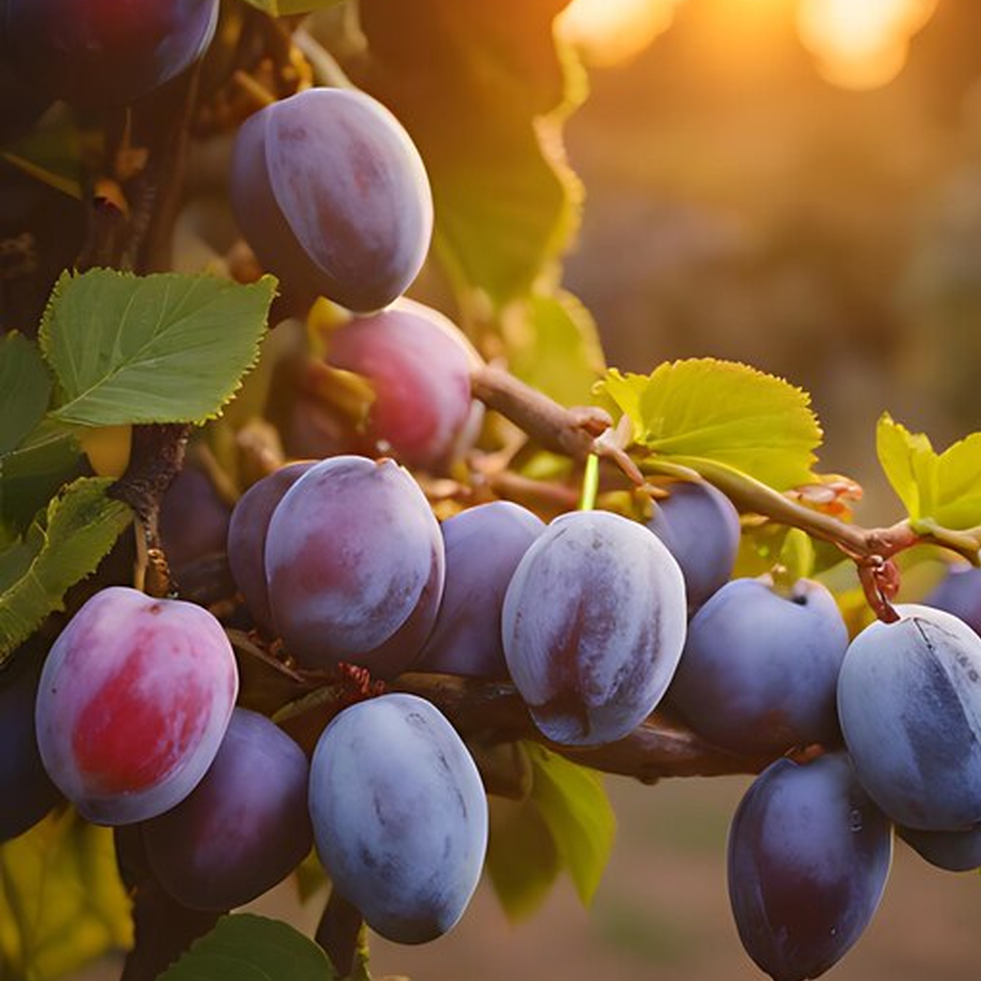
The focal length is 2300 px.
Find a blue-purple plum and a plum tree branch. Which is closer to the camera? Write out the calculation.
Blue-purple plum: pixel (399, 816), depth ≈ 44.8 cm
Plum tree branch: pixel (716, 474), depth ≈ 49.7 cm
Comparison: 44.8 < 49.7
Closer: blue-purple plum
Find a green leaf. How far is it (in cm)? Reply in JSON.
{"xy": [150, 345], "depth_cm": 46.0}
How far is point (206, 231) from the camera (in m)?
0.529
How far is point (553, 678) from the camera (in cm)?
45.2
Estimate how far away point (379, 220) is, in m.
0.481
